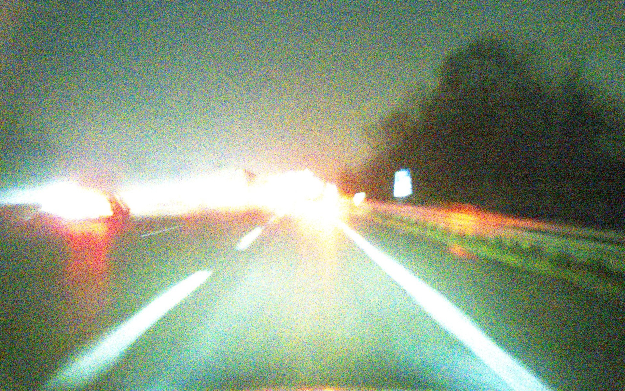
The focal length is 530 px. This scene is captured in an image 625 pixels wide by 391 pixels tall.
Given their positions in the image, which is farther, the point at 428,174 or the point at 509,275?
the point at 428,174

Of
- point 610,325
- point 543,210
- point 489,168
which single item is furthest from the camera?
point 489,168

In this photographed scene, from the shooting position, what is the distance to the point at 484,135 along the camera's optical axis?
28.6 m

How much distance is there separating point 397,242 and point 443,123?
8627mm

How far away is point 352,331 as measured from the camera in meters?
6.02

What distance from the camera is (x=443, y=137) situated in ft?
120

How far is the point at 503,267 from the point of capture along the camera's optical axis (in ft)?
37.1

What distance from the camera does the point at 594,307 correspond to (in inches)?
292

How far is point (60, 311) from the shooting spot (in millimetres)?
6802

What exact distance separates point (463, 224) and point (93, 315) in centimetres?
1431

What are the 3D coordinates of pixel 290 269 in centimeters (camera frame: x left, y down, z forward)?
(56, 150, 1069)

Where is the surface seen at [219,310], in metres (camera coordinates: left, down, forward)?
(1.30, 1.49, 6.97)

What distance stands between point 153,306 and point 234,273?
321 centimetres

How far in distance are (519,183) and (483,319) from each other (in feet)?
63.1

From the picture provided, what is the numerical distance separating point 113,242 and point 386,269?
9516 millimetres

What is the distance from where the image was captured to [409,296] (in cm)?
805

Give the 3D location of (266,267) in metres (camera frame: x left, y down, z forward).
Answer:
(1.05, 1.46, 10.66)

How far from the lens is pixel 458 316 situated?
22.1 feet

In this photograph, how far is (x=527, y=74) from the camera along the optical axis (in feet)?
78.8

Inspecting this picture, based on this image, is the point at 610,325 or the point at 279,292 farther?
the point at 279,292

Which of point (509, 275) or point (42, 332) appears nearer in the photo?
point (42, 332)

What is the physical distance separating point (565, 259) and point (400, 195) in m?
25.5

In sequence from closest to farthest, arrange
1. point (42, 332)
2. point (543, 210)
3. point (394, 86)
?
point (42, 332)
point (543, 210)
point (394, 86)
